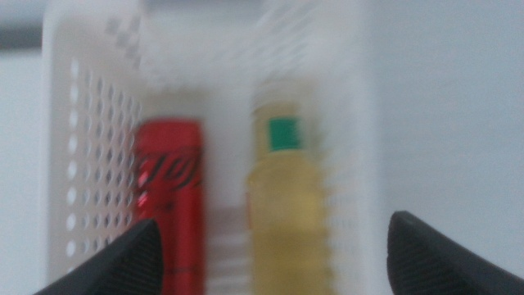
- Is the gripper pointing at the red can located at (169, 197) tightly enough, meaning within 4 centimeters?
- nope
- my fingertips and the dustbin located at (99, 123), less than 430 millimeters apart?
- yep
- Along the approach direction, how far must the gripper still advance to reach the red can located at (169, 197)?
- 131 millimeters
